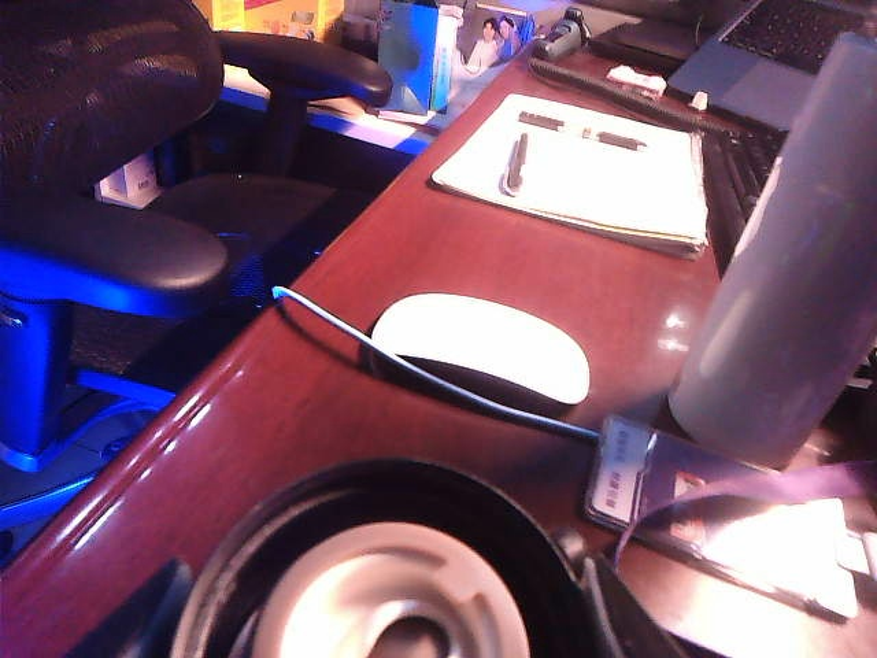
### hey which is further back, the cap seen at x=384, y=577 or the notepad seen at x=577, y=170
notepad

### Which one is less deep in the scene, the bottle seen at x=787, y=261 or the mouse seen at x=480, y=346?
bottle

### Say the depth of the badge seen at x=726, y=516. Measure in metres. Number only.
0.263

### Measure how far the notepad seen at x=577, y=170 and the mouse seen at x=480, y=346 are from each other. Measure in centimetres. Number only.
30.5

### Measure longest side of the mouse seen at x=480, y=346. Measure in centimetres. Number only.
11.4

